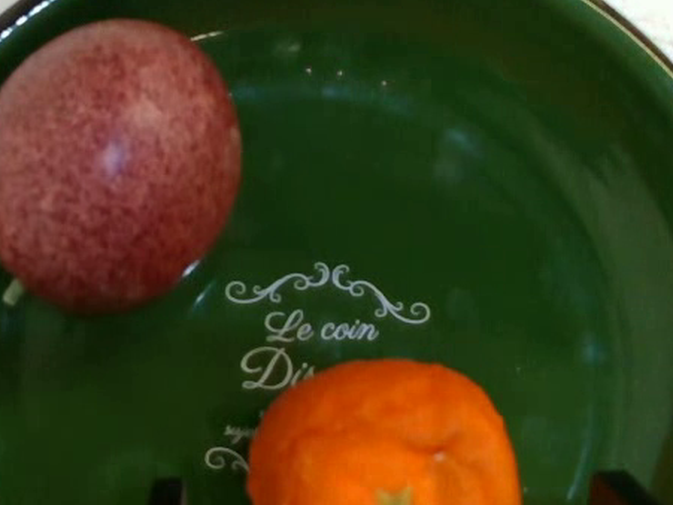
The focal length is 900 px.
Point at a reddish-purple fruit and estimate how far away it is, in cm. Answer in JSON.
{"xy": [105, 160], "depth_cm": 17.9}
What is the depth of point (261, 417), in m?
0.236
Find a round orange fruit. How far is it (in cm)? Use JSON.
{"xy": [384, 486], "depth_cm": 18.5}
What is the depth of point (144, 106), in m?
0.181
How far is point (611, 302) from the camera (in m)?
0.237
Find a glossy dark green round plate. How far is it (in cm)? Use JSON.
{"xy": [466, 197], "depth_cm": 24.1}
